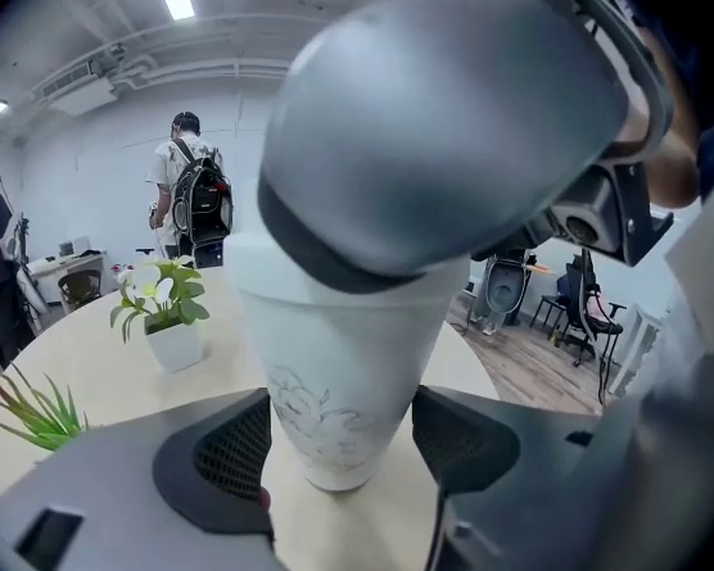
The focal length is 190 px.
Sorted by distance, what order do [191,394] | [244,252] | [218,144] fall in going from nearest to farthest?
[244,252] < [191,394] < [218,144]

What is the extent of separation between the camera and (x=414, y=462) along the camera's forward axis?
0.126 metres

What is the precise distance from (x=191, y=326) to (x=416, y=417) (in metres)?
0.259

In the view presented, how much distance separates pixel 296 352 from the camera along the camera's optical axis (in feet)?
0.145

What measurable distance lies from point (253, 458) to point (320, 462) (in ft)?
0.107

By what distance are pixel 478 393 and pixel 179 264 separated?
41.0 cm

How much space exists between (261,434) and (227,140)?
117.85 inches

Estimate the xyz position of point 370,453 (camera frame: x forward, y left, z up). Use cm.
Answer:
(7.1, -0.7, -7.7)

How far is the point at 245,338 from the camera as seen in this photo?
0.913ft

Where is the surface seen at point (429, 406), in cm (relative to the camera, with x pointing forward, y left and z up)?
(6.9, -3.0, -4.9)

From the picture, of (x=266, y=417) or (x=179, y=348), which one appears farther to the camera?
(x=179, y=348)

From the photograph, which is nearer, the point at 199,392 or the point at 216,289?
the point at 199,392

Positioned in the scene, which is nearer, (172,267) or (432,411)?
(432,411)

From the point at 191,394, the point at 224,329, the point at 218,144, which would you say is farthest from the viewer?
the point at 218,144

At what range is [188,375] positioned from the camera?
7.18 inches

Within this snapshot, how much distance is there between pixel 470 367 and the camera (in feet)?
0.818

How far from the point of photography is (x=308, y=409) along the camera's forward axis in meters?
0.054

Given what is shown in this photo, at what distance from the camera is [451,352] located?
283 mm

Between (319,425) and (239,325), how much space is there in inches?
12.81

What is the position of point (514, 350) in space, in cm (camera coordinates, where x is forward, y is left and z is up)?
(165.9, -165.0, -66.0)

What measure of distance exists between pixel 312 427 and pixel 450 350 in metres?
0.288

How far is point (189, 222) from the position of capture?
2.490ft

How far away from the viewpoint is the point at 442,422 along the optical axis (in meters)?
0.060
